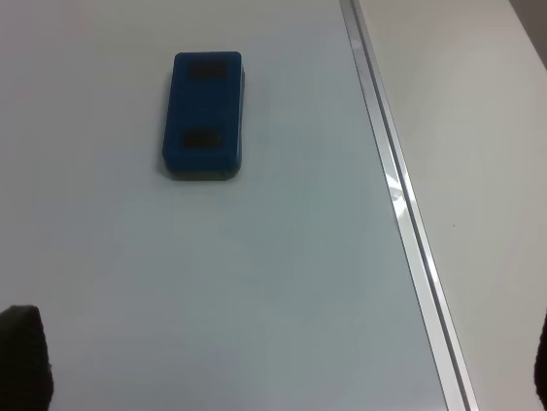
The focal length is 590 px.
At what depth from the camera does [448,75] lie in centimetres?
51.4

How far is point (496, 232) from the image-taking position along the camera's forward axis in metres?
0.41

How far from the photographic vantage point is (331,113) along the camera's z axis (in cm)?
48.3

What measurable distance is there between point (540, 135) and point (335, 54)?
0.18 m

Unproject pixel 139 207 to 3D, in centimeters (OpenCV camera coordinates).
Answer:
(-9.7, 0.1, 43.2)

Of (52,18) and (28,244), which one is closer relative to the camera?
(28,244)

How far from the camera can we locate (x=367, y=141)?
1.527ft

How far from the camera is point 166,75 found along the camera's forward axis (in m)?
0.51

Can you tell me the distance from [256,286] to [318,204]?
8.0 centimetres

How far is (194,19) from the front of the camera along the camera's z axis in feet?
1.82

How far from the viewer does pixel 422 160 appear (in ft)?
1.49

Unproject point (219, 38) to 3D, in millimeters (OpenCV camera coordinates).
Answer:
(-49, -151, 538)

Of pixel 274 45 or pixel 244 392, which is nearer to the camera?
pixel 244 392

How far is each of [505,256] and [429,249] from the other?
0.166 feet

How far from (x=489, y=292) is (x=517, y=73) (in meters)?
0.23

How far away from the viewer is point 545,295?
1.263ft

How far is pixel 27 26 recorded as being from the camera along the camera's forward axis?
55.3 cm

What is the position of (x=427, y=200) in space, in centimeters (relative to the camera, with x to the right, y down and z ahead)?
(11.2, -0.4, 43.2)

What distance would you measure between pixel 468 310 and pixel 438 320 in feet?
0.07

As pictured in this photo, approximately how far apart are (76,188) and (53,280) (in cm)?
7.7

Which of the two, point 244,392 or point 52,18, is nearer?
point 244,392
